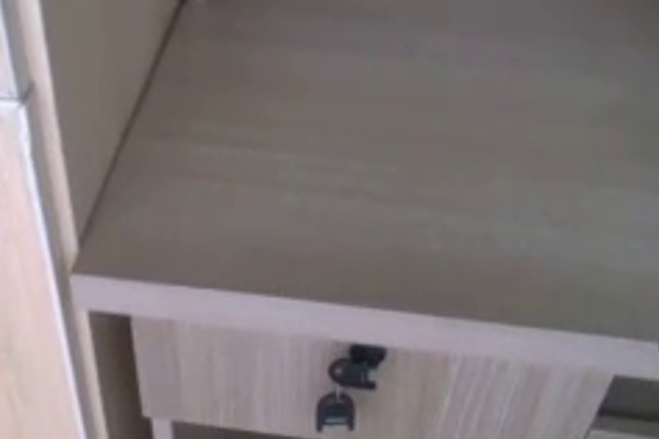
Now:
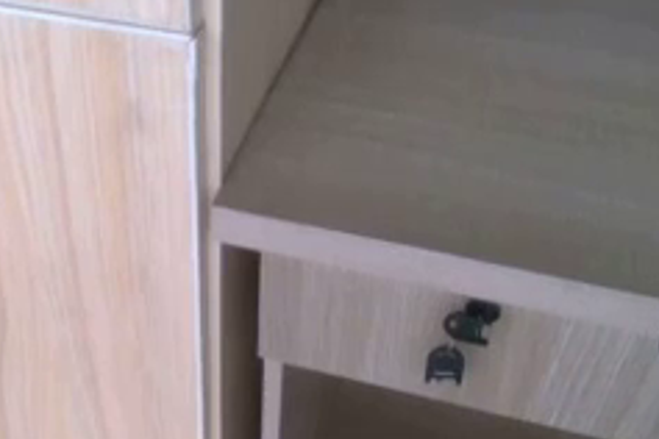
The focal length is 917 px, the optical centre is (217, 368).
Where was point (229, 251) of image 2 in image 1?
[97, 317]
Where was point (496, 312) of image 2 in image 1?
[381, 355]
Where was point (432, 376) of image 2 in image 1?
[323, 423]
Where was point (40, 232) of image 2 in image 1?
out of view
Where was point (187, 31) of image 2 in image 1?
[15, 97]
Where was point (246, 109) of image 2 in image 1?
[97, 163]
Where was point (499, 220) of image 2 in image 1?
[374, 259]
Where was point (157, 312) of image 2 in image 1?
[29, 384]
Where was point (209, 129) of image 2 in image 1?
[57, 194]
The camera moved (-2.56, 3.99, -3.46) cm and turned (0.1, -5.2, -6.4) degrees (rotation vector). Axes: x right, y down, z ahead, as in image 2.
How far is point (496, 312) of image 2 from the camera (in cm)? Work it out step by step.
Same point in image 1: (381, 355)
Lens distortion: small
Without the rotation = (381, 355) rotated by (-0.1, 5.2, 6.4) degrees = (469, 380)
Parallax in y = 380 − 312 = 68 px
Pixels from centre = 380 − 368 = 12 px
Depth = (focal length × move down − pixels from centre × move ahead) / parallax = (917 × 3.99 − 12 × (-3.46)) / 68 = (3658.83 − (-41.52)) / 68 = 3700.35 / 68 = 54.4 cm
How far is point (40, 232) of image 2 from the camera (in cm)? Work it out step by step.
Same point in image 1: out of view, so can't triangulate
Estimated depth ≈ 61.7 cm
